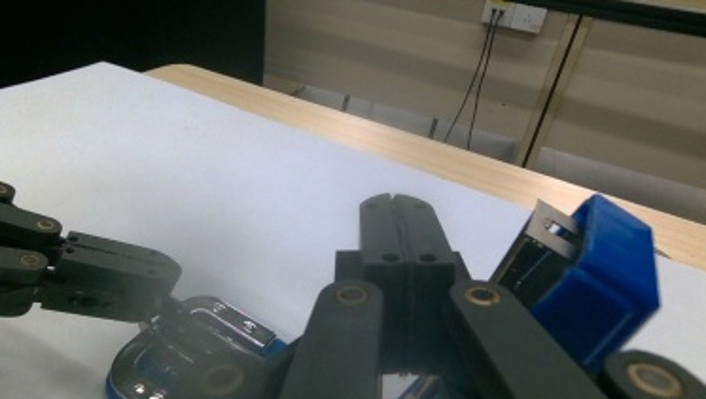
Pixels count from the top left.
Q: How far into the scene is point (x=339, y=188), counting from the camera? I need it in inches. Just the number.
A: 11.7
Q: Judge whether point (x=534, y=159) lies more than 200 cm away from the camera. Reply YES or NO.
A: NO
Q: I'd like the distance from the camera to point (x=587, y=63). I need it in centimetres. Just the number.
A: 118.8
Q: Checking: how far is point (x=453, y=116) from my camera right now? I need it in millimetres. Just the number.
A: 1419
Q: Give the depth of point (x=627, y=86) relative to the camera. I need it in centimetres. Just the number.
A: 117.5
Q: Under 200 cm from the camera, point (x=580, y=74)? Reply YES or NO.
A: YES
